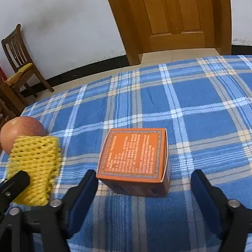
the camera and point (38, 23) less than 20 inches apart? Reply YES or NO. NO
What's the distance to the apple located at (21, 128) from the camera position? Its depth is about 7.3 inches.
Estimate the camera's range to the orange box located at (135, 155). I'd estimate 4.3 inches.
